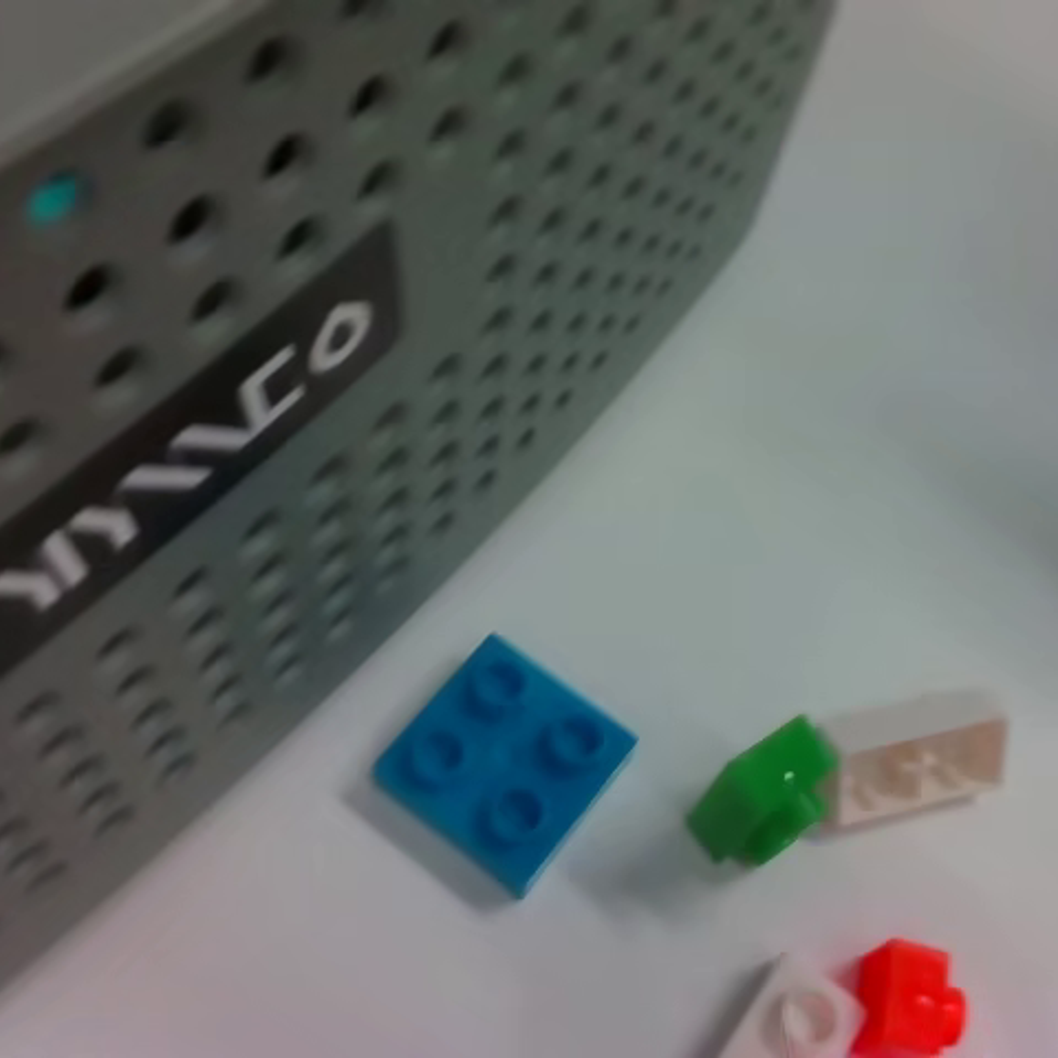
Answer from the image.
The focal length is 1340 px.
Does the blue plate block at (503,761) fit in 20mm of space side to side? nope
The green block at (765,790) is how far from the white block at (920,757)? 40mm
How far is the green block at (765,790) from where the picture was taken? 199mm
